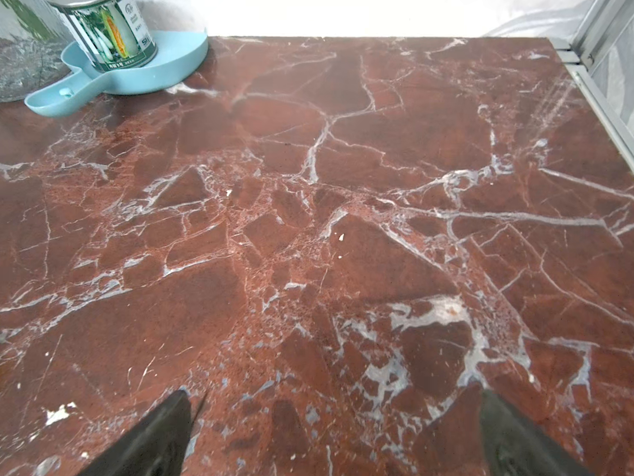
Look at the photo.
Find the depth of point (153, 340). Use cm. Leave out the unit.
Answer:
19.0
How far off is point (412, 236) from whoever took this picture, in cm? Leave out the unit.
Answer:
21.5
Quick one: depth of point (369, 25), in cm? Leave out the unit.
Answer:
38.5
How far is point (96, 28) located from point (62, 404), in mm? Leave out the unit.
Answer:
325
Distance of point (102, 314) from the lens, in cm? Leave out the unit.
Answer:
20.1
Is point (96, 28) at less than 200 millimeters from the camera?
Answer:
no
